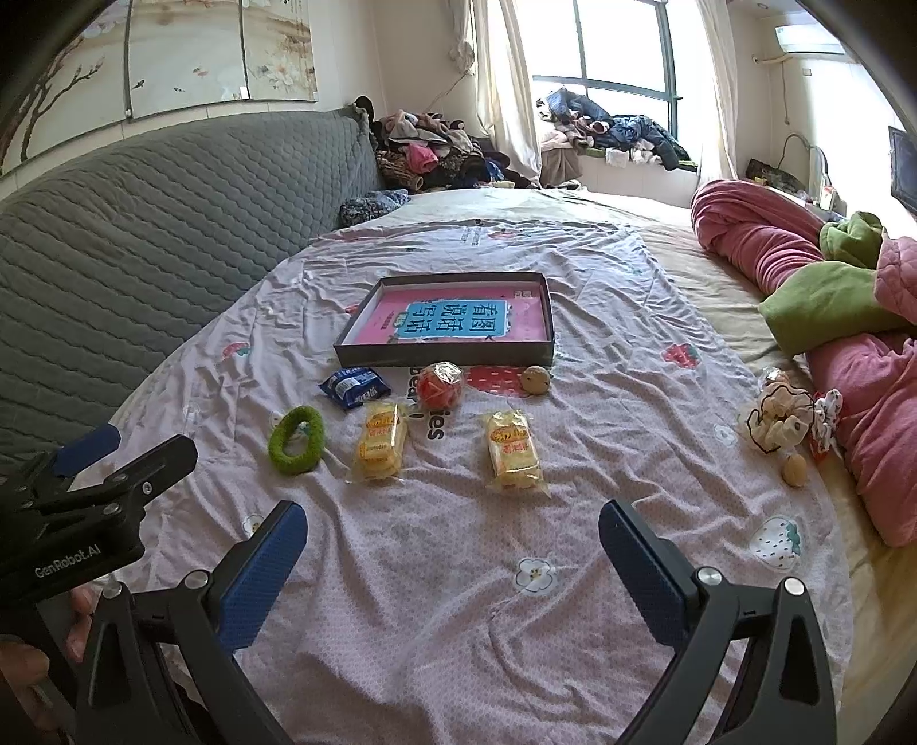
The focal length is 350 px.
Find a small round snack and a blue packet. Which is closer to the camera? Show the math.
Small round snack: at (441, 381), depth ≈ 36.0 cm
Blue packet: at (351, 386), depth ≈ 41.3 cm
Comparison: 36.0 < 41.3
Closer: small round snack
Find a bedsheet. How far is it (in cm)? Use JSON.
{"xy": [402, 627], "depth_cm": 21.4}
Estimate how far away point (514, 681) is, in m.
0.179
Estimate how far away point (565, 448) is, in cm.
32.4
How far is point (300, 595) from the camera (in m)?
0.232
